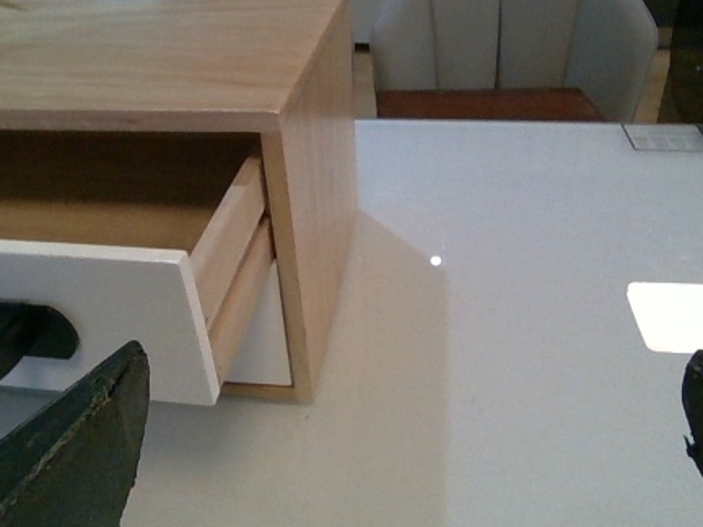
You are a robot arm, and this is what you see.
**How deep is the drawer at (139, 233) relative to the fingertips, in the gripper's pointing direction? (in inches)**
10.2 inches.

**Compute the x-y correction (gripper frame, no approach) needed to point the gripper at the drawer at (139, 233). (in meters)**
Left: 0.143 meters, down: 0.131 meters.

